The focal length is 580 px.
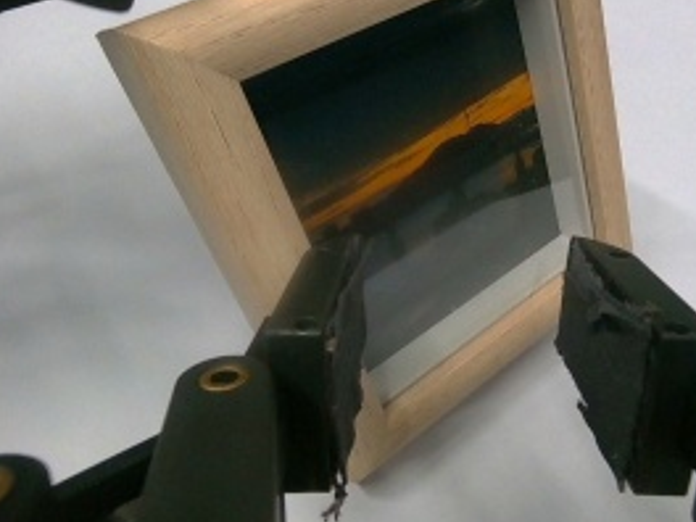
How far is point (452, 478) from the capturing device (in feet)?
0.525

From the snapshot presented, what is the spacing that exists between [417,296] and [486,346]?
0.090 feet

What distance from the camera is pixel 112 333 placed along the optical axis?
212 mm

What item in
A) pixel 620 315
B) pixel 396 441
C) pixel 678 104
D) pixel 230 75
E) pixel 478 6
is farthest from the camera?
pixel 678 104

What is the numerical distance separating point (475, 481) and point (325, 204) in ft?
0.301

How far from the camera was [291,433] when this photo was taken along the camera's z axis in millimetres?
79

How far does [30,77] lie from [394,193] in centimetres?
29.3

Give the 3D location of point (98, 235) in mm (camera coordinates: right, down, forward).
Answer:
(-101, -10, 246)

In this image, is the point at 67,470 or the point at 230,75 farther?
the point at 67,470

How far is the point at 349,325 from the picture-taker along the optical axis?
8.9 centimetres

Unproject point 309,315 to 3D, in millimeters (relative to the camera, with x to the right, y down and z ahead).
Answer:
(-5, 7, 80)

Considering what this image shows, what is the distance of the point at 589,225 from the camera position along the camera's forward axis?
17.9 cm

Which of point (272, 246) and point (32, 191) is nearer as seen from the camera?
point (272, 246)

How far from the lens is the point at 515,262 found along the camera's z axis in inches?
6.62

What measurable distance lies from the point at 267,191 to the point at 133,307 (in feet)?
0.433

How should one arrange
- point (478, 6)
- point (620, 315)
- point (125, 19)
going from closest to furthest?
point (620, 315) → point (478, 6) → point (125, 19)

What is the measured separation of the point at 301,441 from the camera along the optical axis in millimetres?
79

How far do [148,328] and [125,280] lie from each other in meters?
0.028

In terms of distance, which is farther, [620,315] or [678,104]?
[678,104]

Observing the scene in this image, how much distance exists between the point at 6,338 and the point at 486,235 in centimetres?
17.3

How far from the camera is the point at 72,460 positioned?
0.594ft

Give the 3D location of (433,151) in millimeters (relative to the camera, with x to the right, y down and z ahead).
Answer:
(22, -27, 141)

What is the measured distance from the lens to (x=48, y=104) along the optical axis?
322mm
